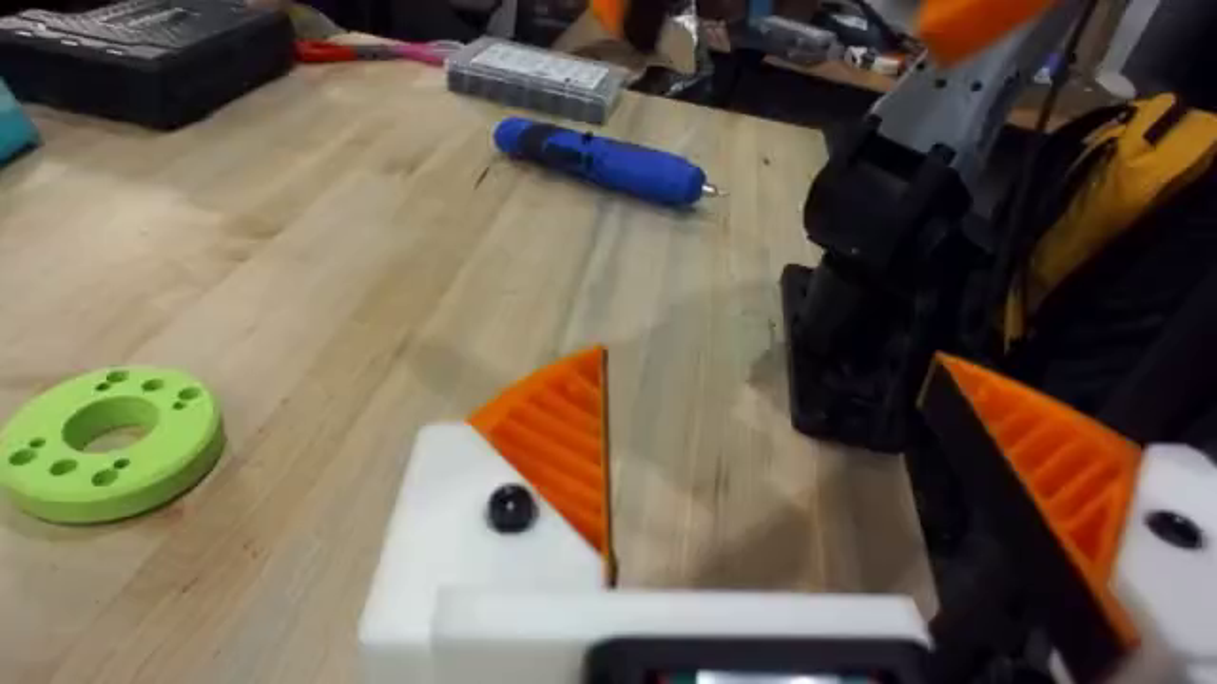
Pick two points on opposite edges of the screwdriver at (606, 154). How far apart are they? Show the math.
Real span ≈ 4.7 cm
Edges: (597, 187), (611, 137)
Apparent span = √((611 - 597)² + (187 - 137)²) = 52 px
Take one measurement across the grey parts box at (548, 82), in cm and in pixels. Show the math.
Real span ≈ 19.7 cm
Edges: (449, 59), (617, 98)
Apparent span = √((617 - 449)² + (98 - 59)²) = 172 px
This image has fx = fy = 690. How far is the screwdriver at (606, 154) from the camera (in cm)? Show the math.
Distance from the camera = focal length × real span / apparent span = 690 × 4.7 / 52 = 62.4 cm
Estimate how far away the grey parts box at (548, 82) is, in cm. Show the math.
Distance from the camera = focal length × real span / apparent span = 690 × 19.7 / 172 = 79.0 cm
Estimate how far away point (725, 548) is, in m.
0.35
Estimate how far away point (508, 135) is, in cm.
65.7
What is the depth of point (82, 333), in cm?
39.8
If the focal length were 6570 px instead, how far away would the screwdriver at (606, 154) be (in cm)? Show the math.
Distance from the camera = focal length × real span / apparent span = 6570 × 4.7 / 52 = 593.8 cm
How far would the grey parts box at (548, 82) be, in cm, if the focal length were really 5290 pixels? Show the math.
Distance from the camera = focal length × real span / apparent span = 5290 × 19.7 / 172 = 605.9 cm
